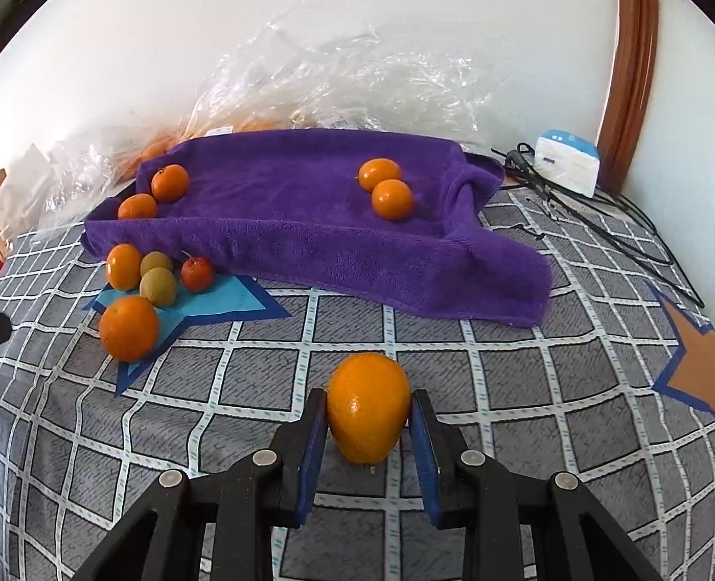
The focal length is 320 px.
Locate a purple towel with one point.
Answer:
(310, 225)

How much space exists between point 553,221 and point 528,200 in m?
0.04

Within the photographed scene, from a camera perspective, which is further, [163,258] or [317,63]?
[317,63]

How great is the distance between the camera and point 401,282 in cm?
16.9

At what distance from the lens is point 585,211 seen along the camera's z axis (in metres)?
0.29

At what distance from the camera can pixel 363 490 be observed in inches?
4.15

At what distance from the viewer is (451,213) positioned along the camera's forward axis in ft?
0.69

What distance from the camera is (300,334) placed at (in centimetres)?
16.4

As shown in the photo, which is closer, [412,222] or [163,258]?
[163,258]

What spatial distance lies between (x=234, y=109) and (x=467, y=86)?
322 mm

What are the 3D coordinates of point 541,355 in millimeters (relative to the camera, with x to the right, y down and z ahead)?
(98, 33, 146)

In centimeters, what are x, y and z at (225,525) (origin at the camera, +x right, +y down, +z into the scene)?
(-2.9, 4.9, 4.9)

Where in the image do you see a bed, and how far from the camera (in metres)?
(413, 339), 0.160 metres

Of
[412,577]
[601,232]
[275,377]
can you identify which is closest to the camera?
[412,577]

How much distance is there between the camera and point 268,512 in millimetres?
60

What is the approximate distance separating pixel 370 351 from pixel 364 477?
0.06m

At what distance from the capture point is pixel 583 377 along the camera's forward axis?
5.17 inches

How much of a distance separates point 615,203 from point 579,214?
16.1cm

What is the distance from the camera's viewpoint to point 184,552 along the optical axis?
0.144 ft
